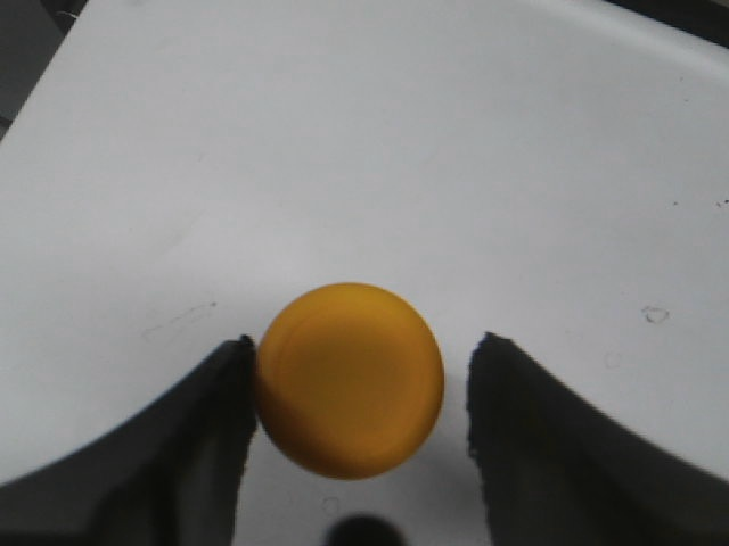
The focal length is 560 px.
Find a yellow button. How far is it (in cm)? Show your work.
Location: (350, 366)
Edge pixels: (349, 283), (349, 478)
Apparent size = 478 - 283 = 195 px
Physical size ≈ 3.8 cm
Depth = focal length · physical size / apparent size = 560 · 3.8 / 195 = 10.9 cm
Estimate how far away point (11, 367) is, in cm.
17.6
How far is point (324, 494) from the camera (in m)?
0.175
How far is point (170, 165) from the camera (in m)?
0.197
